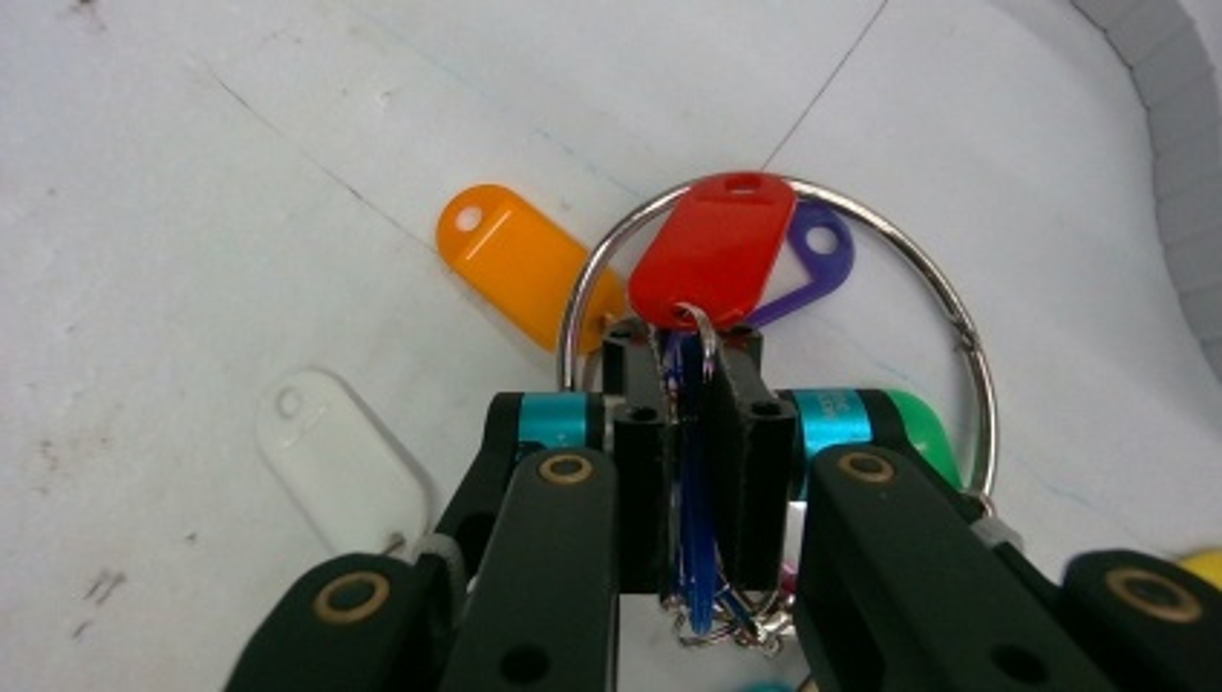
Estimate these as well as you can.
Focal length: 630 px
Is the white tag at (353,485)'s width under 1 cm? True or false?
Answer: False.
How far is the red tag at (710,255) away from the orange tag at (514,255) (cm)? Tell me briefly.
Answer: Straight line: 6 cm.
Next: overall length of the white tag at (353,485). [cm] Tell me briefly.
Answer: Around 4 cm long.
